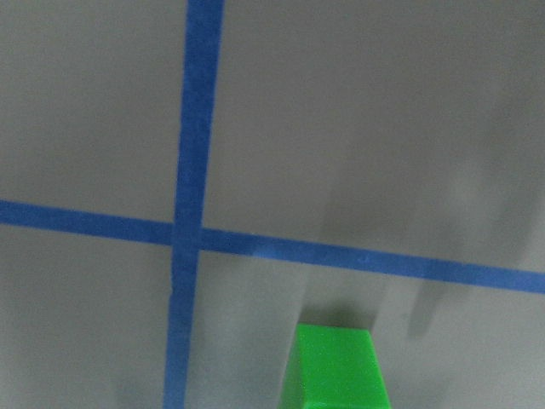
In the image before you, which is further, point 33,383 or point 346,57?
point 33,383

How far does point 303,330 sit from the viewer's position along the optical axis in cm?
16.3

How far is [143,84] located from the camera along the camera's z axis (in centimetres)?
12.0

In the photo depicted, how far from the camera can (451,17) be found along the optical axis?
11.2cm

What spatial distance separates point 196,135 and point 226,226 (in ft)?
0.12

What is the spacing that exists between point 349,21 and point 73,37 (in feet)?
0.26

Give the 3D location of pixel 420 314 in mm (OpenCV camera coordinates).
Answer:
(62, 48, 168)

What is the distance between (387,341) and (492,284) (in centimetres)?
5.0

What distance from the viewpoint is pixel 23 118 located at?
124 millimetres

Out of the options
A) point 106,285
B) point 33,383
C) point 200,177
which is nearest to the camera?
point 200,177

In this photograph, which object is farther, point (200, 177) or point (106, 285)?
point (106, 285)

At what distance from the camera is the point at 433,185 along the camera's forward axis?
0.14 m

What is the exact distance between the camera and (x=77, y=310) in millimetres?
162

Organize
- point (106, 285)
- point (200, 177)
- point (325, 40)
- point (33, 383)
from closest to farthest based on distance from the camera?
point (325, 40)
point (200, 177)
point (106, 285)
point (33, 383)

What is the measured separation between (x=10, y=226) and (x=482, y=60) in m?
0.17

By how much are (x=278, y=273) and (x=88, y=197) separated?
0.248 ft

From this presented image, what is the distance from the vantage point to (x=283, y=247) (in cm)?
15.0

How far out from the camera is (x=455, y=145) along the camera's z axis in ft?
0.43

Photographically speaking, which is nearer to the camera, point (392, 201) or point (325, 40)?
point (325, 40)

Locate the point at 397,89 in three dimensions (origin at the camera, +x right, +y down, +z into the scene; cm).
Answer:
(3.8, -3.5, 12.2)

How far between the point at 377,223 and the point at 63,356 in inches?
5.86

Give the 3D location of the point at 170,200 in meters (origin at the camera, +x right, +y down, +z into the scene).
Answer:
(-0.036, -0.001, 0.139)

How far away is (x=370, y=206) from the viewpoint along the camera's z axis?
0.14 meters
